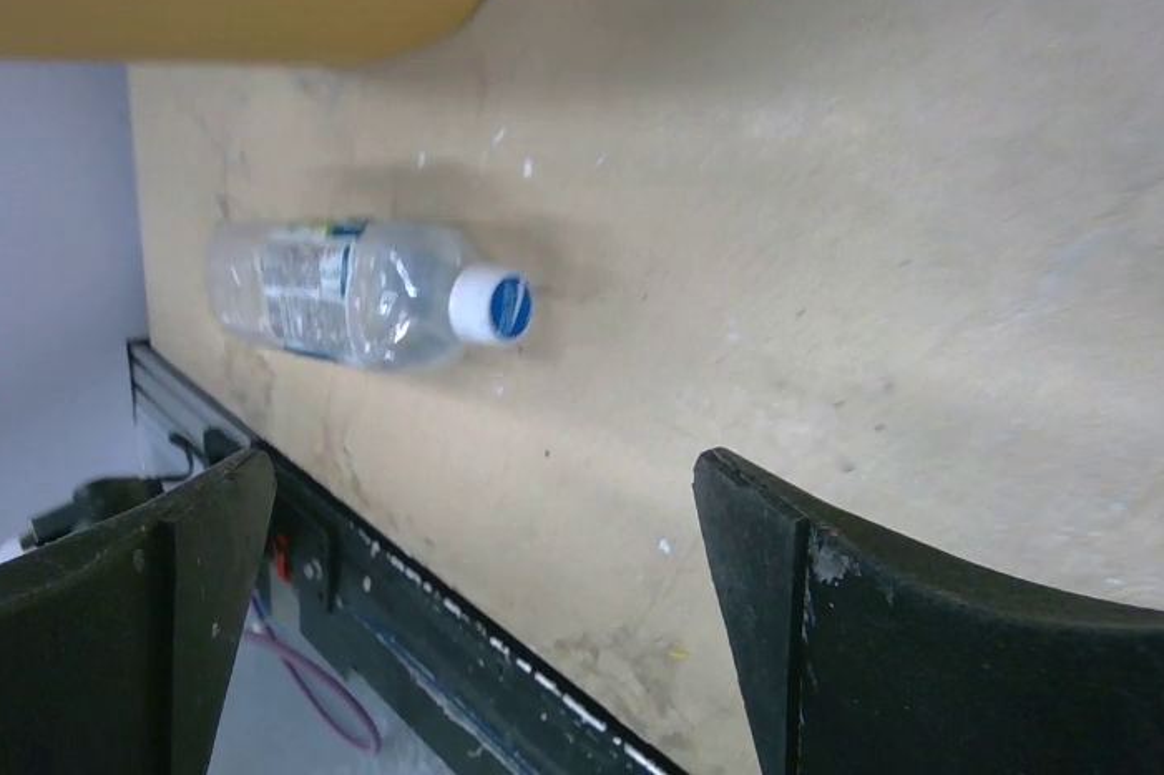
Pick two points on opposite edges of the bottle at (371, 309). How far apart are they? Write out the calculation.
Real size ≈ 6.3 cm
Edges: (371, 221), (371, 369)
Size in pixels = 369 - 221 = 148 px
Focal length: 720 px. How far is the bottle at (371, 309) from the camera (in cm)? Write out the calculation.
Distance = focal length × real size / size in pixels = 720 × 6.3 / 148 = 30.6 cm
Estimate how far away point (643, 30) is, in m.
0.249
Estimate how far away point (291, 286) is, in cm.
33.3
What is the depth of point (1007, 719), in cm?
6.0
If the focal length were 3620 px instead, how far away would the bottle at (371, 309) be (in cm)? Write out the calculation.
Distance = focal length × real size / size in pixels = 3620 × 6.3 / 148 = 154.1 cm
